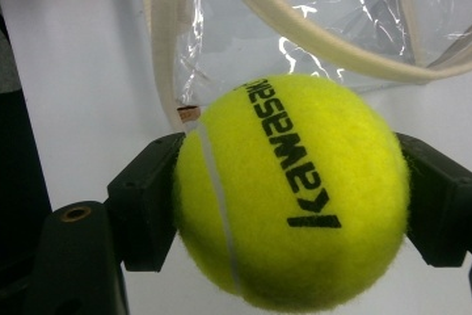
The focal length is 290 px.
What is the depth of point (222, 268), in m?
0.069
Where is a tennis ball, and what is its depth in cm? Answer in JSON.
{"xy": [291, 173], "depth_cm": 6.5}
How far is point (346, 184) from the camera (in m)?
0.064
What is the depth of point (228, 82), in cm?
28.1
